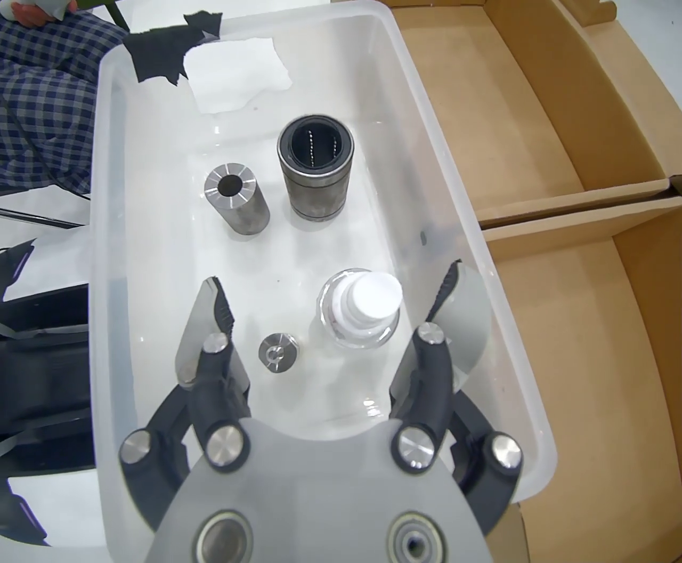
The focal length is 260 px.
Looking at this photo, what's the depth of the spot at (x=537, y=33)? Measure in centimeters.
24.5 centimeters
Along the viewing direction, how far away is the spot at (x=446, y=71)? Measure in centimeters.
27.2 centimeters
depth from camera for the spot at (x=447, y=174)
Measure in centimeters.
13.4 centimeters
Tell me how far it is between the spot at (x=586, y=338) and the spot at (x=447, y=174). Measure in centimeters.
20.9 centimeters
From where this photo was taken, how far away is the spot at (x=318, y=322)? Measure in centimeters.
21.3 centimeters
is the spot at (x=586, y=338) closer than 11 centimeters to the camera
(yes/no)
no
